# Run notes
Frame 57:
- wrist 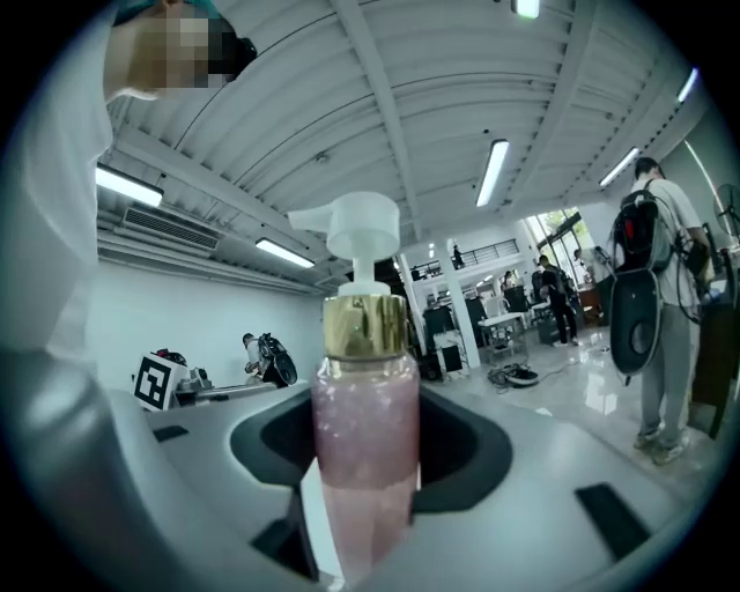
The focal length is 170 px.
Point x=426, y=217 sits 10.0 feet from the camera.
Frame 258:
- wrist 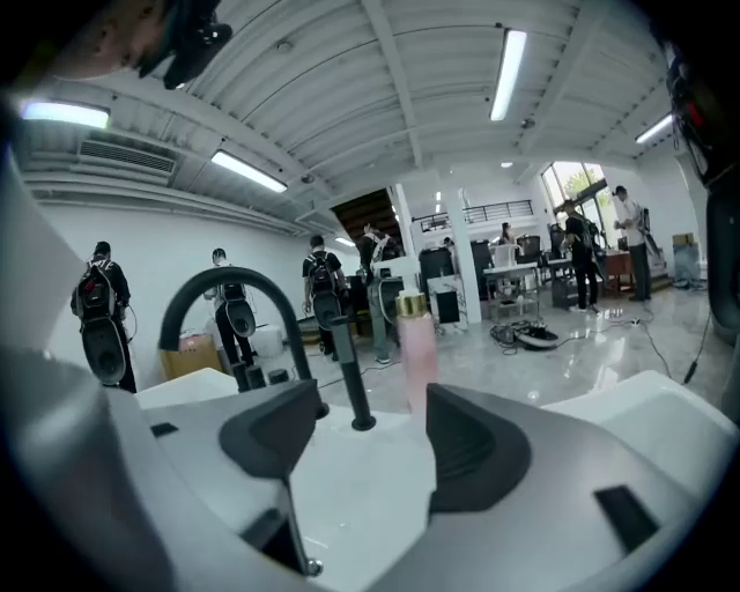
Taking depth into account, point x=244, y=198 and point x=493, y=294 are 15.6 feet apart.
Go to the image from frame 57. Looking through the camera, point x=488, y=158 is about 4.6 feet away.
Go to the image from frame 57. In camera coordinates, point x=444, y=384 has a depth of 8.6 feet.
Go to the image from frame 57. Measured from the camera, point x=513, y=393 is 5.3 feet away.
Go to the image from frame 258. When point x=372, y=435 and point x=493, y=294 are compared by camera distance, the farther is point x=493, y=294.
